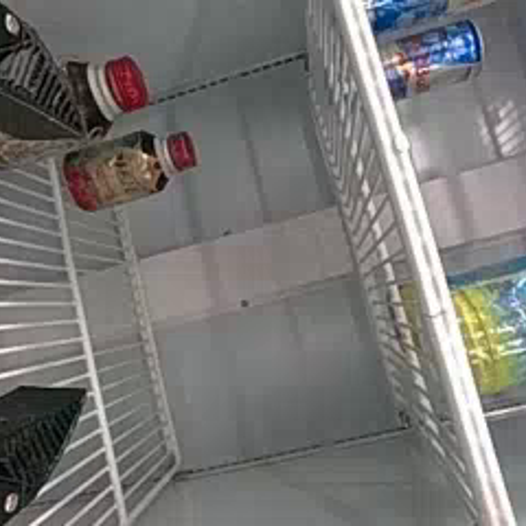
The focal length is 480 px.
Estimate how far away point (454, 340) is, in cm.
23.6
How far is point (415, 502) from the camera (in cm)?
36.0
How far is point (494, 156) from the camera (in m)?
0.579
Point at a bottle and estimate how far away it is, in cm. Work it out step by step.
Location: (121, 169)
Endpoints: (68, 186), (194, 148)
Span in pixels = √((194 - 68)² + (186 - 148)²) = 132 px
Physical span ≈ 13.1 cm
Distance from the camera = focal length · physical span / span in pixels = 480 · 13.1 / 132 = 47.6 cm
